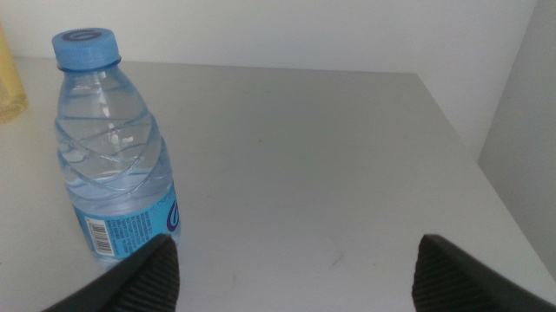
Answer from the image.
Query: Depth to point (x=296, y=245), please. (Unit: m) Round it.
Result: Approximately 0.31 meters
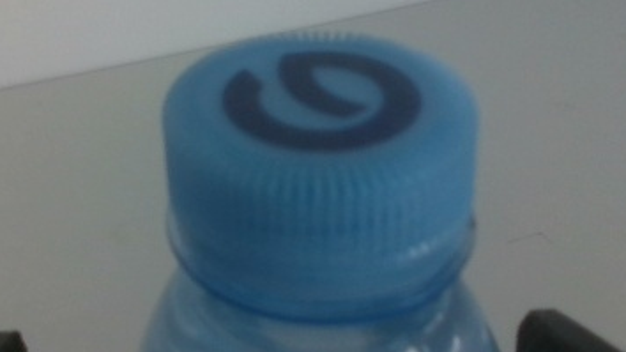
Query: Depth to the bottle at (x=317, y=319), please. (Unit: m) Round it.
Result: Approximately 0.28 meters
